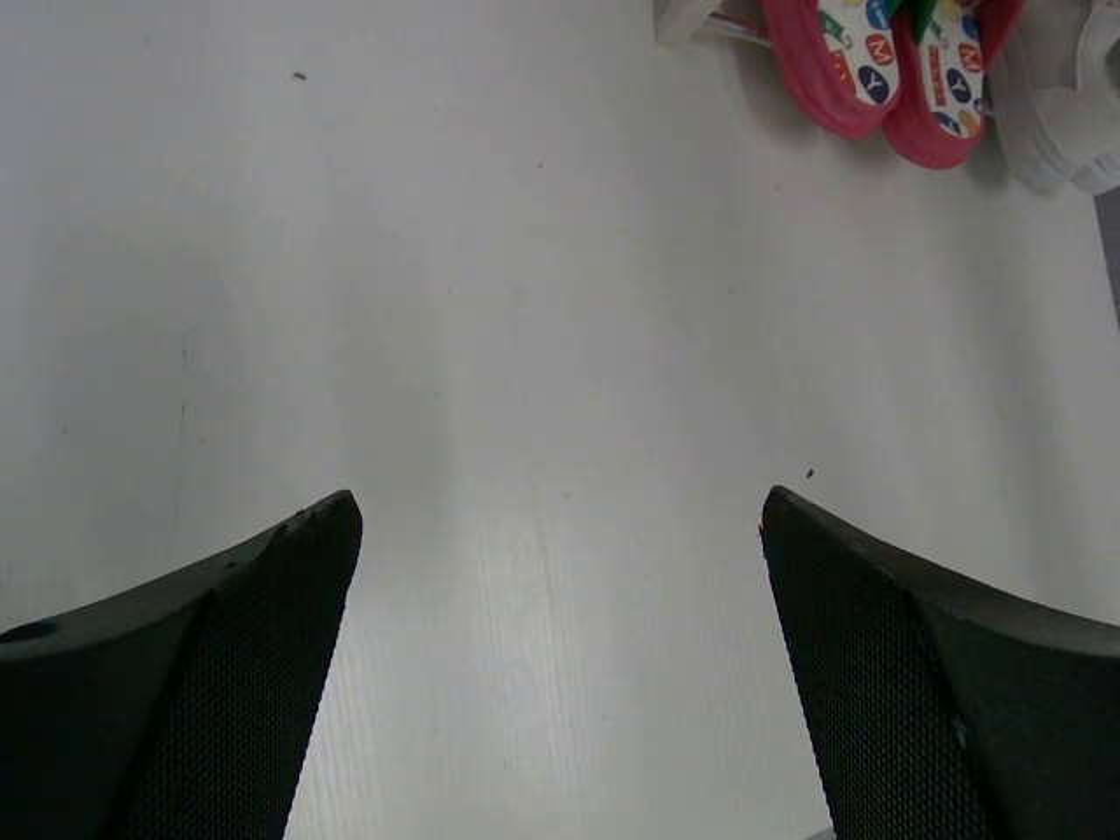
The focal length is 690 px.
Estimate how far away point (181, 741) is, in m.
0.081
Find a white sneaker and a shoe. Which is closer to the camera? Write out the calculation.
White sneaker: pixel (1056, 95), depth ≈ 51.3 cm
Shoe: pixel (833, 44), depth ≈ 42.0 cm
Comparison: 42.0 < 51.3
Closer to the camera: shoe
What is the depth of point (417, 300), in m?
0.358
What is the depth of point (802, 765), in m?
0.426
